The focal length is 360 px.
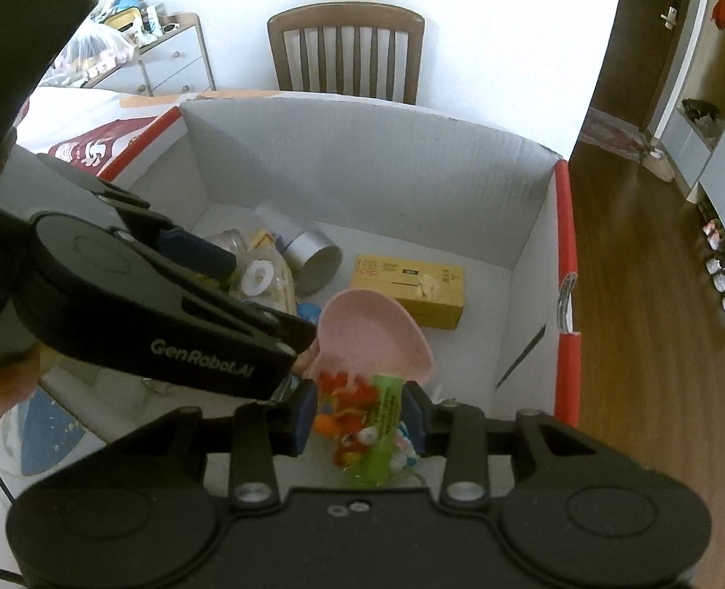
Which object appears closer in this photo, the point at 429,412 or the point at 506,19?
the point at 429,412

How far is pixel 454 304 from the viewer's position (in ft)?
0.696

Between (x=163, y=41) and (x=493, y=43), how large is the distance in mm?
990

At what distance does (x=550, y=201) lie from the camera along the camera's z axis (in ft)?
0.595

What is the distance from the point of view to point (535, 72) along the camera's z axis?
0.821m

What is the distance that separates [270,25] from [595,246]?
1482 mm

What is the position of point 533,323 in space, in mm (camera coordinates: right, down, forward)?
(85, 14, 165)

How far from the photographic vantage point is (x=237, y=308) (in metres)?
0.112

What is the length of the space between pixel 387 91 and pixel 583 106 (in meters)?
0.623

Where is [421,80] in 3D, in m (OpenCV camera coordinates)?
(0.179, -0.654, 0.951)

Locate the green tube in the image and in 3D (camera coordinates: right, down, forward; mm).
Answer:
[383,424], at (10, 62, 165)

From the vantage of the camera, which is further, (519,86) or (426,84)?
(426,84)

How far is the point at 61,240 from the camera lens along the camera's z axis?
6.2cm

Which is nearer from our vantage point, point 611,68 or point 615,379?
point 615,379

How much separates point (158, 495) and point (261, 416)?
4.0cm

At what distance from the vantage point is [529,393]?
0.141 m

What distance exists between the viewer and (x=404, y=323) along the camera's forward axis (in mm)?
194

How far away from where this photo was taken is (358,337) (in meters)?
0.191
